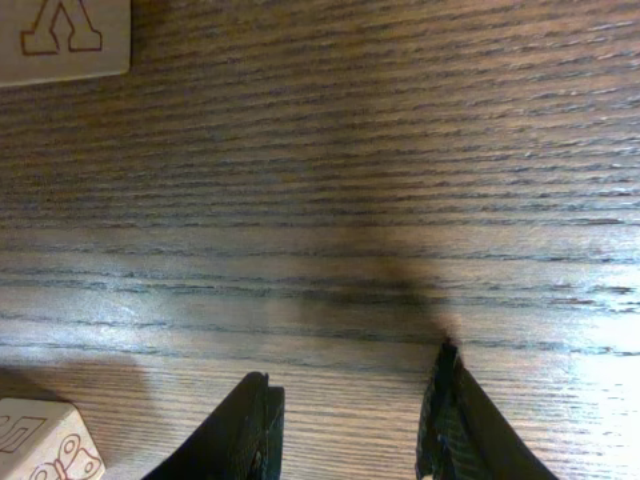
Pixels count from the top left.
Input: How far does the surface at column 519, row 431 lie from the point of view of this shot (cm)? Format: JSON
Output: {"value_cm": 9.9}
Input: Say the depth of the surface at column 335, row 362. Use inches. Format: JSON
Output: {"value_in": 4.1}
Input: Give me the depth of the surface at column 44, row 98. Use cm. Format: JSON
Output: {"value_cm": 9.4}
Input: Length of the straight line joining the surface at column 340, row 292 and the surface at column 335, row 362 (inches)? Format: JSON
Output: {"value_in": 0.8}
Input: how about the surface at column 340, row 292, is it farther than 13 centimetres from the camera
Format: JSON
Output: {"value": false}
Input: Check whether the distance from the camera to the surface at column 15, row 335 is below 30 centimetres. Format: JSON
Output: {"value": true}
